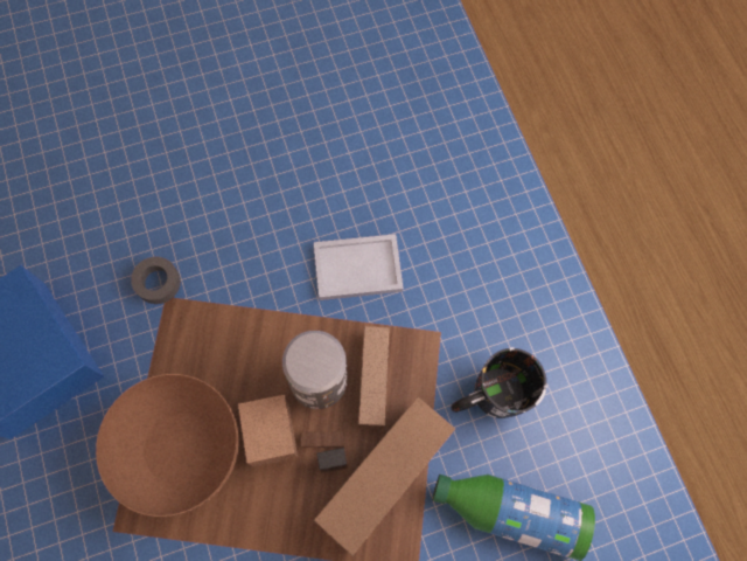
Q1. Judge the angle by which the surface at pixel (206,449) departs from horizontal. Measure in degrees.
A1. ~0°

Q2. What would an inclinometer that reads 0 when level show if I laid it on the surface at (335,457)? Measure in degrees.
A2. ~0°

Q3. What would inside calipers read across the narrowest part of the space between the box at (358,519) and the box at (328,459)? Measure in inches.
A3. ~0.5 in

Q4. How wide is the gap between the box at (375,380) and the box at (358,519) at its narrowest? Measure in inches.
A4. ~0.4 in

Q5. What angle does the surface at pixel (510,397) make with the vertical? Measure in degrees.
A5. ~90°

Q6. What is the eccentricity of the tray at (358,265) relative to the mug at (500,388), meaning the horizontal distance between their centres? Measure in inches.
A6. ~9.1 in

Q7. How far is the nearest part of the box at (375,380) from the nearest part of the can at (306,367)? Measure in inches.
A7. ~0.7 in

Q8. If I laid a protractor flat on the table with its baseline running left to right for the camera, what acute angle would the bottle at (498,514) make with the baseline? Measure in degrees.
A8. ~16°

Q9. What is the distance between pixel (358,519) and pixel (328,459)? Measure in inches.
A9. ~2.8 in

